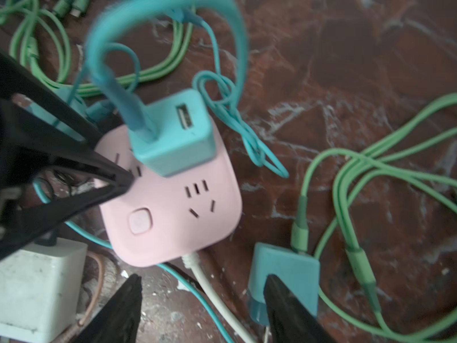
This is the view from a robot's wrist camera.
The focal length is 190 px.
In standard image coordinates, where y grows downward, which of the teal adapter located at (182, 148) or the pink power strip has the larger y value?
1: the pink power strip
2: the teal adapter
=> 1: the pink power strip
If y counts upward from the bottom of the image, does min(y of the teal adapter, y of the pink power strip) equal the y of the teal adapter?
1: no
2: yes
=> 1: no
